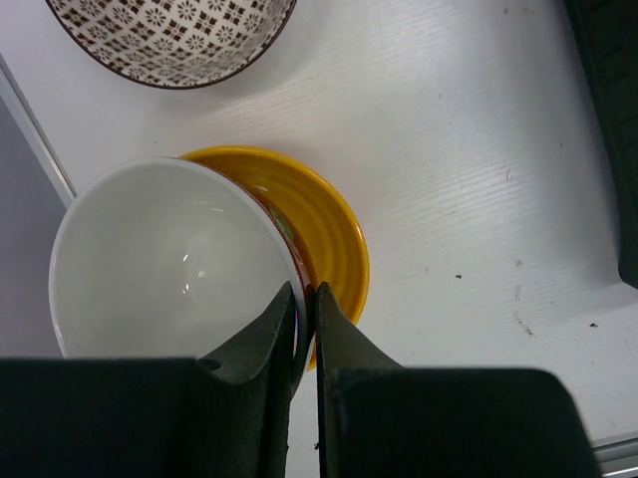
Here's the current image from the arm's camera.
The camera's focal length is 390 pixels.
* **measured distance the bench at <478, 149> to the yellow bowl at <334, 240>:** 105 millimeters
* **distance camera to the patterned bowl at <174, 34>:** 207 millimeters
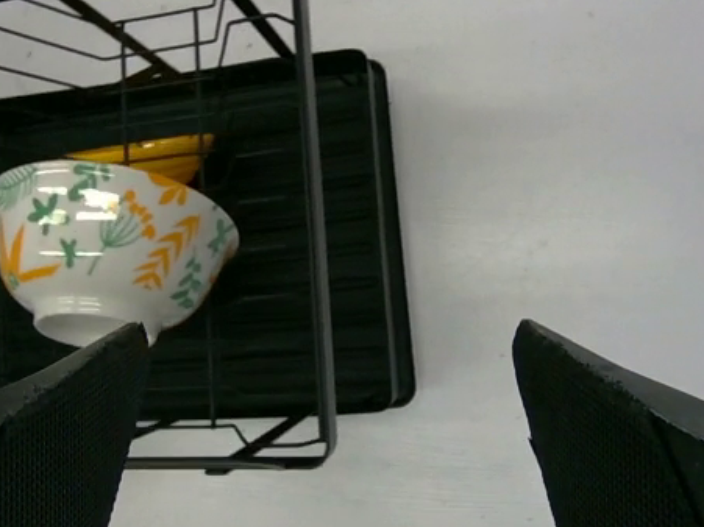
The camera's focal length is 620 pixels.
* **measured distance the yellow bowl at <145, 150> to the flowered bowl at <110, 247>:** 276 millimeters
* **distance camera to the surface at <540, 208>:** 535 millimeters
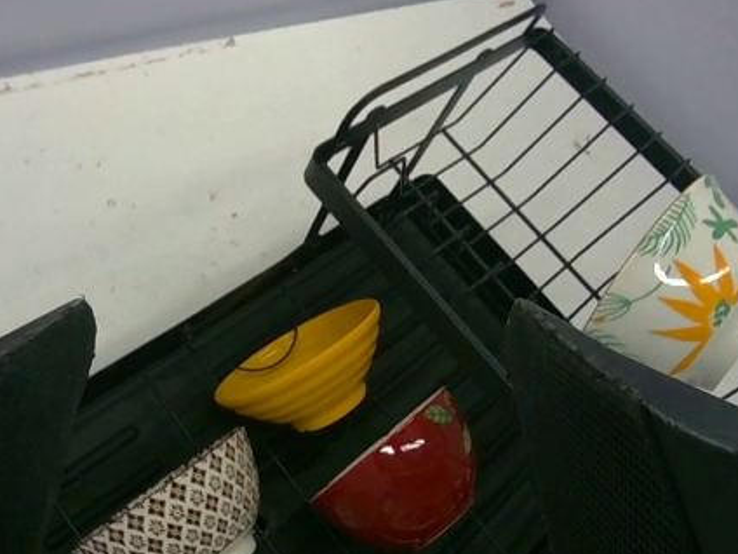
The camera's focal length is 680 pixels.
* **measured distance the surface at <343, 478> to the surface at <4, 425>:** 318 millimeters
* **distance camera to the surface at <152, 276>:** 564 millimeters
